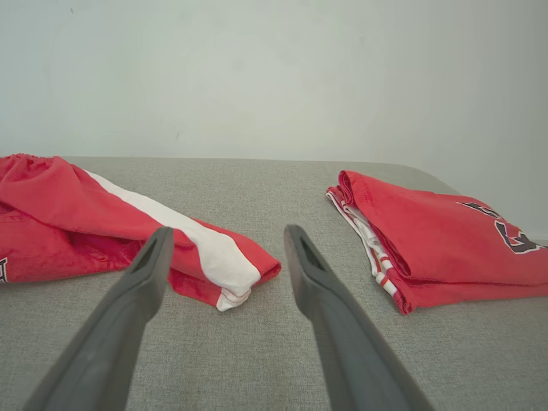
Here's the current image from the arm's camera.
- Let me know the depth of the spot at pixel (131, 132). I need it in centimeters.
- ~62.5 cm
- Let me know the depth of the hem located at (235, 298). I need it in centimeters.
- ~19.9 cm
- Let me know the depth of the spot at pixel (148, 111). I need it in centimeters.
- ~61.0 cm
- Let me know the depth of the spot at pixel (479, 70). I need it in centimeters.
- ~65.3 cm
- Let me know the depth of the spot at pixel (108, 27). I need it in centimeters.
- ~53.3 cm
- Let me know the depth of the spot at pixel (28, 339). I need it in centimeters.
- ~16.9 cm
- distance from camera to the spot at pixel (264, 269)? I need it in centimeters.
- ~21.4 cm
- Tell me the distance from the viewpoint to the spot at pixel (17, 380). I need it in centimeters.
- ~15.0 cm
